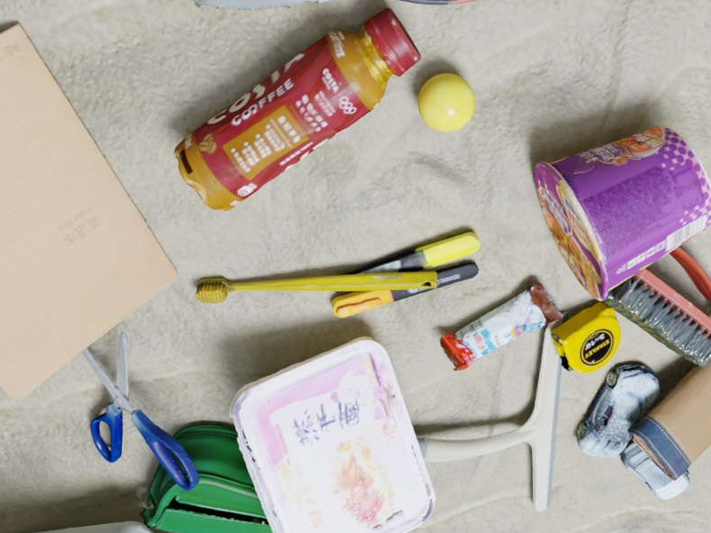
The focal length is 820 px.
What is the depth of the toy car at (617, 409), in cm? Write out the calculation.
Edges: (644, 364), (591, 456)
True size ≈ 9.9 cm
Apparent size = √((644 − 591)² + (456 − 364)²) = 106 px
Distance from the camera = focal length × true size ÷ apparent size = 820 × 9.9 ÷ 106 = 76.6 cm
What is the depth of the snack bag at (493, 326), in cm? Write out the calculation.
Edges: (449, 357), (551, 299)
True size ≈ 10.0 cm
Apparent size = √((551 − 449)² + (357 − 299)²) = 117 px
Distance from the camera = focal length × true size ÷ apparent size = 820 × 10.0 ÷ 117 = 70.1 cm
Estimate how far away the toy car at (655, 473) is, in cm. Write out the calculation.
Edges: (620, 453), (685, 491)
True size ≈ 7.4 cm
Apparent size = √((685 − 620)² + (491 − 453)²) = 75 px
Distance from the camera = focal length × true size ÷ apparent size = 820 × 7.4 ÷ 75 = 80.9 cm
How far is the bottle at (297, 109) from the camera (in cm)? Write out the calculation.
Edges: (190, 187), (406, 31)
True size ≈ 17.9 cm
Apparent size = √((406 − 190)² + (187 − 31)²) = 266 px
Distance from the camera = focal length × true size ÷ apparent size = 820 × 17.9 ÷ 266 = 55.2 cm
